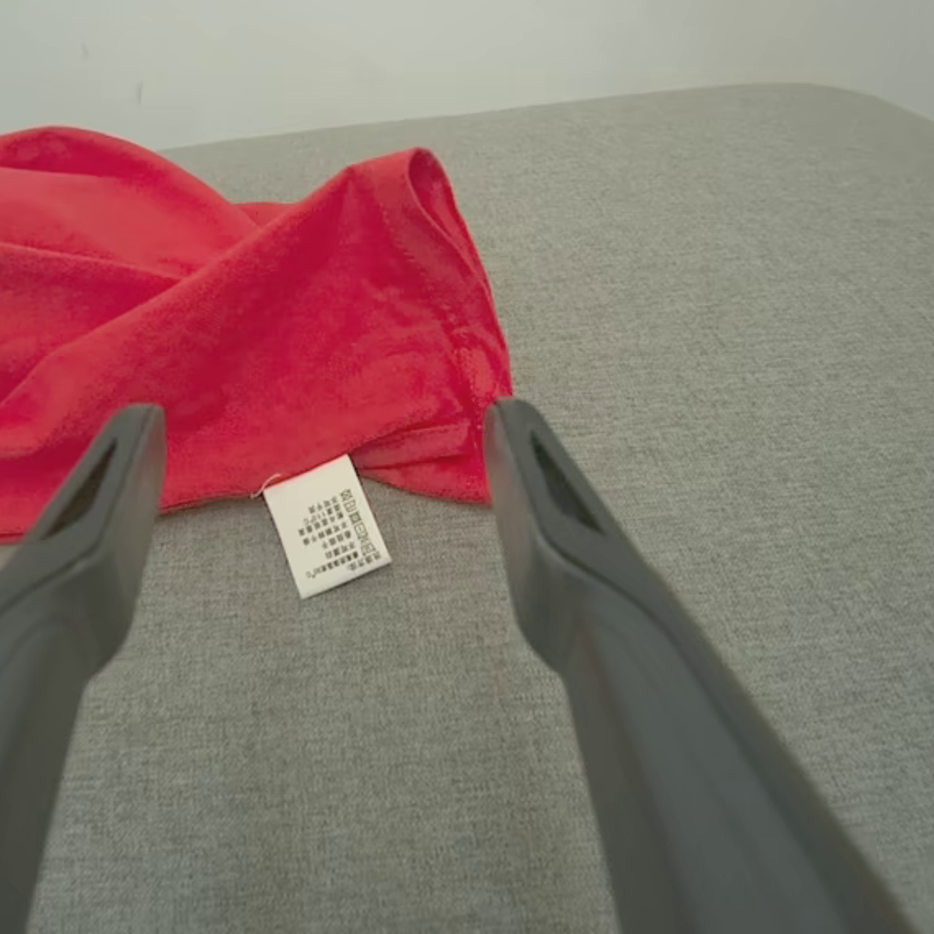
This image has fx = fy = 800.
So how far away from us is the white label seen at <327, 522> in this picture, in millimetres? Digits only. 211
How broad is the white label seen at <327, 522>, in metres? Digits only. 0.025
